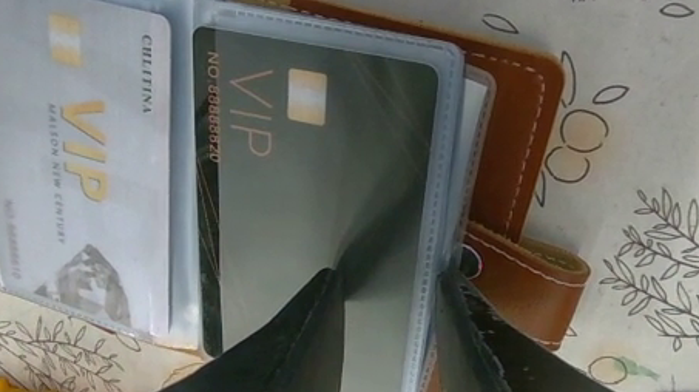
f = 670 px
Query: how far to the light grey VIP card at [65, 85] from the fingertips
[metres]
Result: 0.09 m
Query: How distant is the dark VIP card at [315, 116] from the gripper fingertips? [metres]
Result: 0.04 m
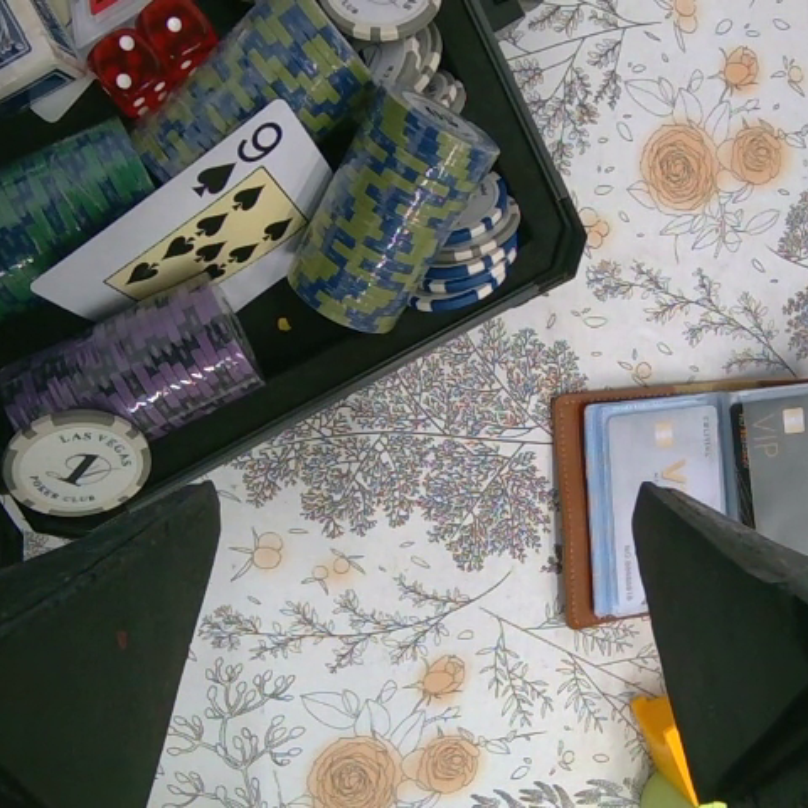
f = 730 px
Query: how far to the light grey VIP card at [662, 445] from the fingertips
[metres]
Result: 0.20 m
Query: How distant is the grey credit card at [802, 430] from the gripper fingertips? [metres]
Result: 0.24 m
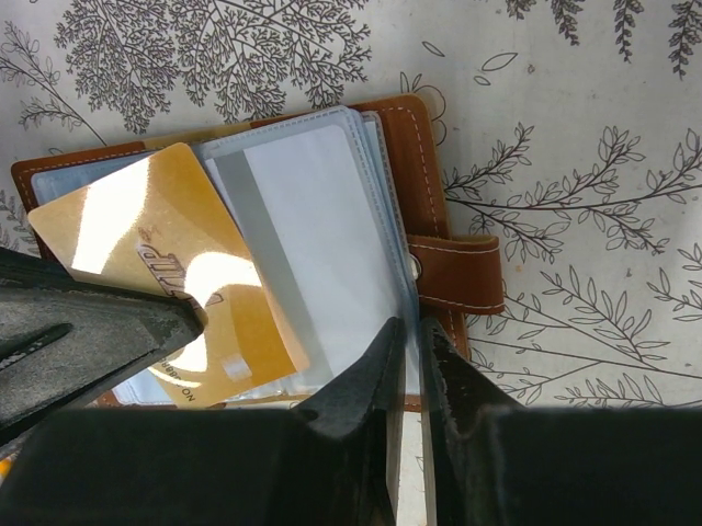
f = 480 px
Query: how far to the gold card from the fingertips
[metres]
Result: 0.09 m
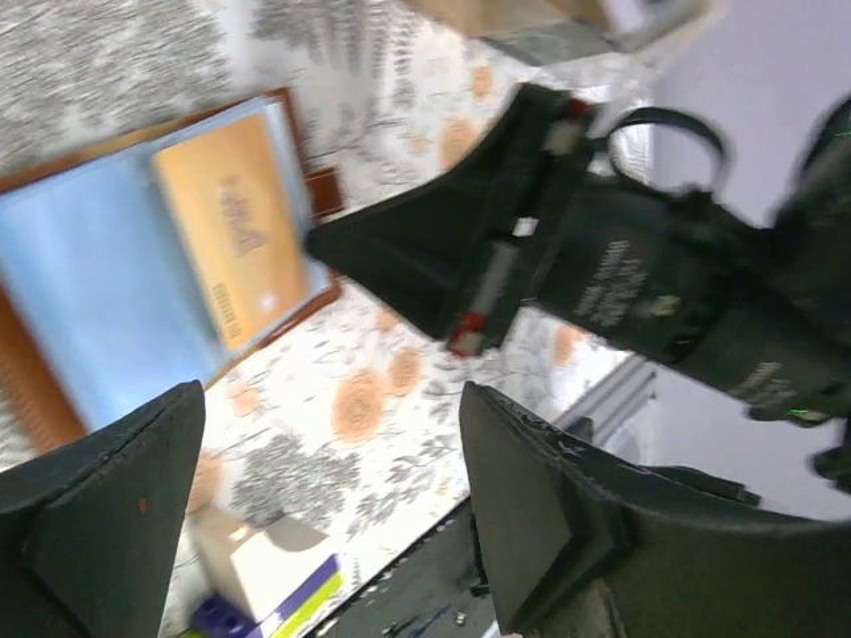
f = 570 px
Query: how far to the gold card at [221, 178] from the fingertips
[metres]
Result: 0.12 m
